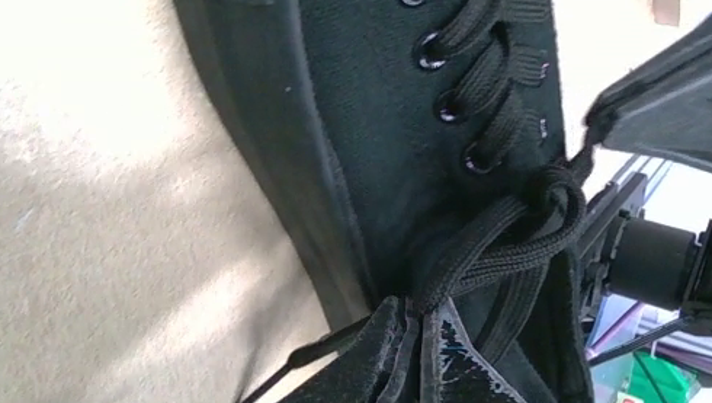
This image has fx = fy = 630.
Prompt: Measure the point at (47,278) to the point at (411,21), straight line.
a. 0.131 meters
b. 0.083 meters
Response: b. 0.083 meters

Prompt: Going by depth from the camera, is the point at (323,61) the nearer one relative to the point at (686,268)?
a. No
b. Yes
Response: b. Yes

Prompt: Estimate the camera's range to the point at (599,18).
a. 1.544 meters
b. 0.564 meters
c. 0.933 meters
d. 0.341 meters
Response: d. 0.341 meters

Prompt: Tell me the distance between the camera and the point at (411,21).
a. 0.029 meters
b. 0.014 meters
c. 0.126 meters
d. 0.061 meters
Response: c. 0.126 meters

